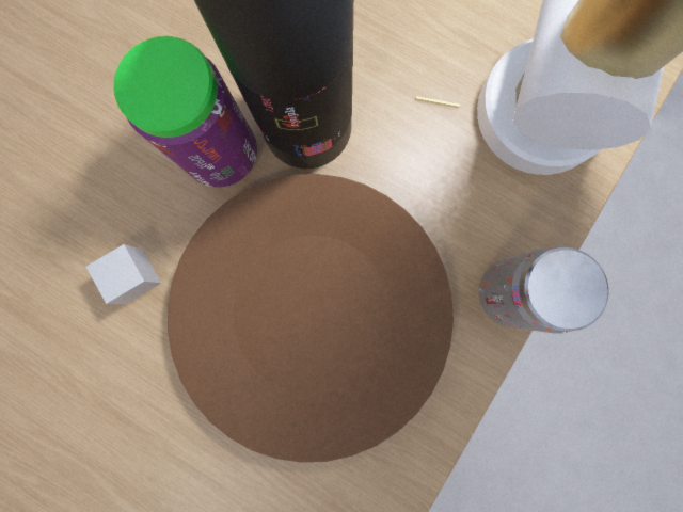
depth check: the jar @ x=185, y=110 vs the surface at x=486, y=303, which is farther

The surface at x=486, y=303.

What's the depth of the surface at x=158, y=15 in this frame?

Approximately 47.6 cm.

I need to know: is the block @ x=123, y=274 over 72 cm from the camera?

No.

What's the depth of the surface at x=139, y=424 in this frame?

Approximately 43.4 cm.

Determine whether the surface at x=216, y=179 is positioned farther from the camera than the surface at x=641, y=17.

Yes.

Report the depth value at the plate @ x=310, y=318.

Approximately 43.8 cm.

Find the distance between the surface at x=75, y=388 and the camera.

Approximately 43.8 cm.

